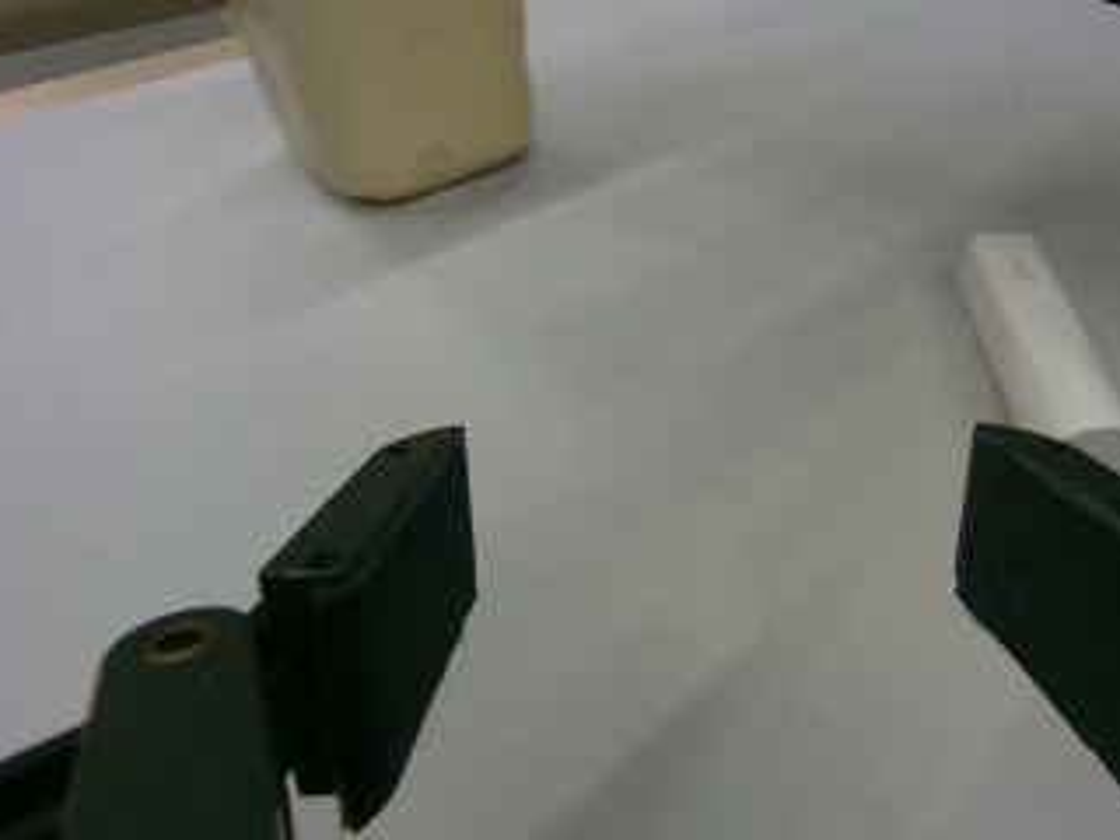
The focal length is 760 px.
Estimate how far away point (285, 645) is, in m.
0.068
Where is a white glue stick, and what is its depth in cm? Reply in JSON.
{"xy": [1065, 400], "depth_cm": 17.9}
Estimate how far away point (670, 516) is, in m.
0.185
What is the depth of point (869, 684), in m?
0.155
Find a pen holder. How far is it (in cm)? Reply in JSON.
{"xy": [393, 78], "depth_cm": 24.3}
